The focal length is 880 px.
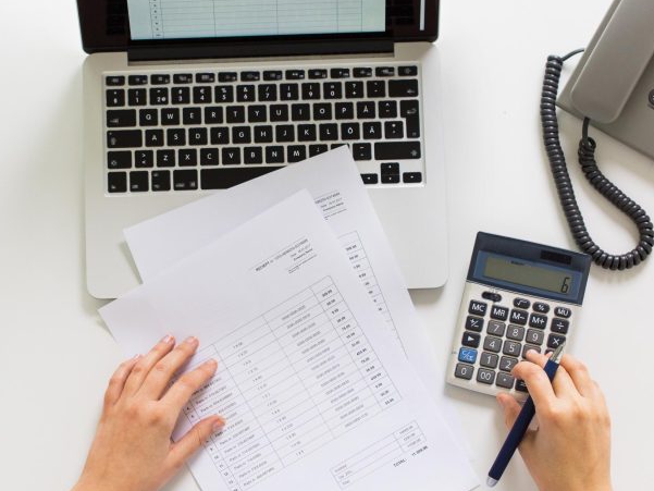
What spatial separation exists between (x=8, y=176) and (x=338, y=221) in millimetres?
352

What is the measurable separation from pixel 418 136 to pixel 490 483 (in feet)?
1.18

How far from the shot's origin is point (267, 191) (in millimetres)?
901

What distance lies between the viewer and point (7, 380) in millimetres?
880

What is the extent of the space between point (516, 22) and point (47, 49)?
0.51m

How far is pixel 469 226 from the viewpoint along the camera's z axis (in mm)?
926

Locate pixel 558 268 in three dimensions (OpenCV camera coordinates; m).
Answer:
(0.23, 0.02, 0.91)

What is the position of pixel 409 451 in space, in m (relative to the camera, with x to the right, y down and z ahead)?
(0.08, 0.21, 0.89)

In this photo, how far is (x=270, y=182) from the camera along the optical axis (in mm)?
901

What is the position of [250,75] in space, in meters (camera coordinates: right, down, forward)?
(-0.08, -0.18, 0.91)

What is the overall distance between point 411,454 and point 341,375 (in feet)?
0.35

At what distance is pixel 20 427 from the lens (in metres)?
0.88

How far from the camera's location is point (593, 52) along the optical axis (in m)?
0.91

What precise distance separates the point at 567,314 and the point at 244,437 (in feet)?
1.15

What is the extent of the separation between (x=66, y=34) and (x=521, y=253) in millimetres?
535

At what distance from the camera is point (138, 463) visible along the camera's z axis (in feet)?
2.78

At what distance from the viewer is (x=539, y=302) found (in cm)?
90

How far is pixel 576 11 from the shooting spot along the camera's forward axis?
0.96m
